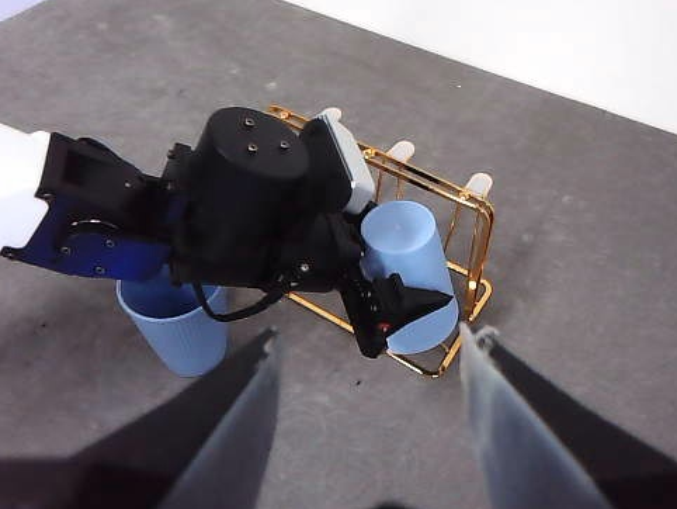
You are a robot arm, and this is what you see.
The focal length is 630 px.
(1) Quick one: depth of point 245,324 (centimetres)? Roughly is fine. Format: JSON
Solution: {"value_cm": 62}
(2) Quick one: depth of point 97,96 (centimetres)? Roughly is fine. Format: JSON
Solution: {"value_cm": 84}
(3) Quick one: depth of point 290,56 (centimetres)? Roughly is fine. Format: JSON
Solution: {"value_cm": 90}
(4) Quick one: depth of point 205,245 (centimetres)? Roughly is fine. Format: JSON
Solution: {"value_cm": 36}
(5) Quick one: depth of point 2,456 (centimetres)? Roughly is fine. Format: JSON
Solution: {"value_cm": 54}
